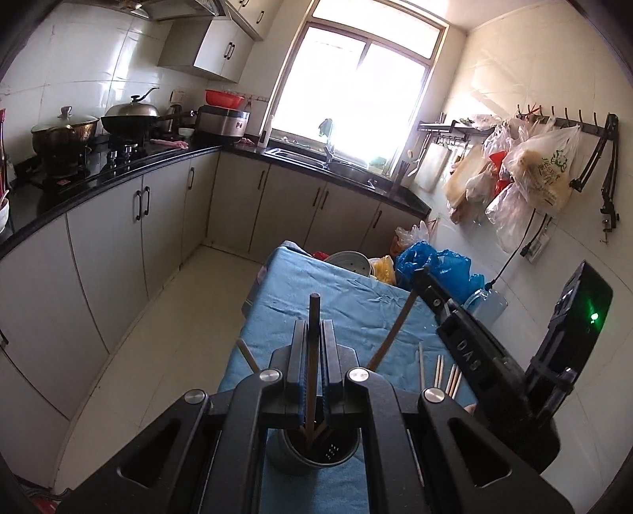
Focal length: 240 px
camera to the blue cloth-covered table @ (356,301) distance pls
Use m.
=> 0.578
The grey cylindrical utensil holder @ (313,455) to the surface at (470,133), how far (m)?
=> 1.576
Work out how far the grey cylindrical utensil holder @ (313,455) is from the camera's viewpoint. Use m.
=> 0.195
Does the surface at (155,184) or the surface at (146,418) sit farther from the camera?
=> surface at (155,184)
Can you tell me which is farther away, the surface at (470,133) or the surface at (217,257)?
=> surface at (217,257)
